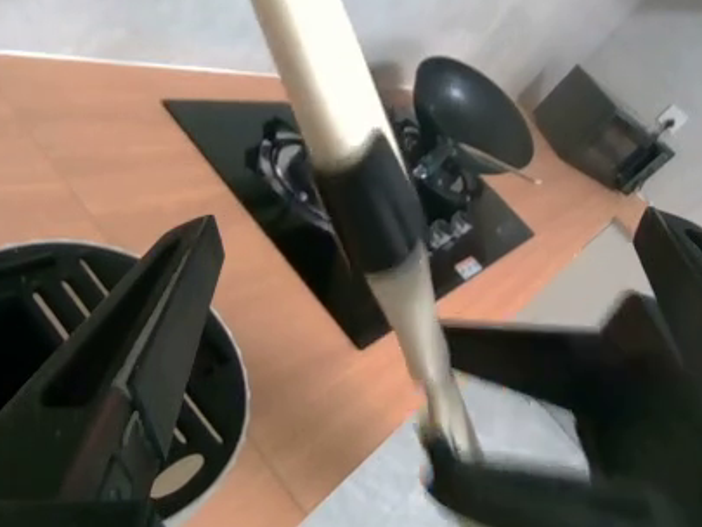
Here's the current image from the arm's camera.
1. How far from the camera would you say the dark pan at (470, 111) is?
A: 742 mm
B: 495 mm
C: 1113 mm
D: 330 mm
C: 1113 mm
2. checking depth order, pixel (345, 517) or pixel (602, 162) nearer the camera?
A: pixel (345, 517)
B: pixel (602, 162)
A: pixel (345, 517)
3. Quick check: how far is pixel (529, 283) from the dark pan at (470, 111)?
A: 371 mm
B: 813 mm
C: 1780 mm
A: 371 mm
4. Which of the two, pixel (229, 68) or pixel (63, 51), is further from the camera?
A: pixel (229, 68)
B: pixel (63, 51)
A: pixel (229, 68)
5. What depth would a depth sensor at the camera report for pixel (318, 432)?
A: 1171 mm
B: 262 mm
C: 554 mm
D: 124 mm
C: 554 mm
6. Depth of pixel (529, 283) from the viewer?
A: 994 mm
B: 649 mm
A: 994 mm
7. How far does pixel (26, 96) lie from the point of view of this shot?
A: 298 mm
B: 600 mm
B: 600 mm
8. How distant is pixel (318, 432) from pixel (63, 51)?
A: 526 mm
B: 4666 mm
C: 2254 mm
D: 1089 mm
A: 526 mm
